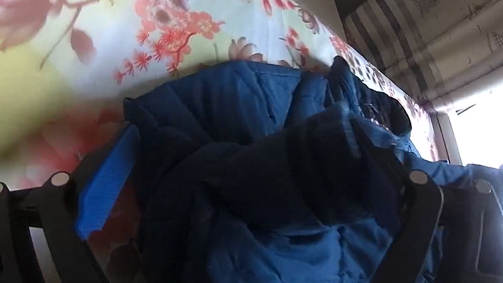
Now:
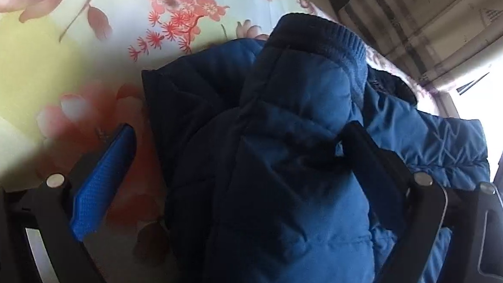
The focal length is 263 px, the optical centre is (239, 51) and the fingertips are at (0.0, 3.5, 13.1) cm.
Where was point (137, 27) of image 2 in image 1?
[123, 47]
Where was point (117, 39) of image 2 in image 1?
[102, 62]
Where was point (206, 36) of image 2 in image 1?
[196, 57]
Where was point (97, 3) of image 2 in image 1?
[82, 25]
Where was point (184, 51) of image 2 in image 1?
[171, 74]
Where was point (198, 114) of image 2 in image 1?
[178, 144]
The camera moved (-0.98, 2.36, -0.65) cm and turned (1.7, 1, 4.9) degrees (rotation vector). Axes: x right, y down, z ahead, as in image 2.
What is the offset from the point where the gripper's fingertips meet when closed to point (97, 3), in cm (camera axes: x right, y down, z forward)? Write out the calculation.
Same point in image 1: (82, 25)
Lens distortion: too large to triangulate
Estimated depth ≈ 13.0 cm
Right of the camera ≈ -7.9 cm
Down from the camera ≈ -2.7 cm
Offset = (right, down, depth) − fingertips = (-7.9, -2.7, 13.0) − (0.0, 3.5, 13.1) = (-7.9, -6.2, -0.1) cm
If I closed now, would that point be between the fingertips? no
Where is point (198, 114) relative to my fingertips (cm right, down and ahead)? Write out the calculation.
Same point in image 1: (178, 144)
Lens distortion: too large to triangulate
Estimated depth ≈ 12.1 cm
Right of the camera = (x − centre x) × depth / focal length = (198 − 239) × 12.1 / 263 = -1.9 cm
Down from the camera = (y − centre y) × depth / focal length = (114 − 51) × 12.1 / 263 = 2.9 cm
Offset = (right, down, depth) − fingertips = (-1.9, 2.9, 12.1) − (0.0, 3.5, 13.1) = (-1.9, -0.6, -1.0) cm
If I closed now, would that point be between the fingertips? yes
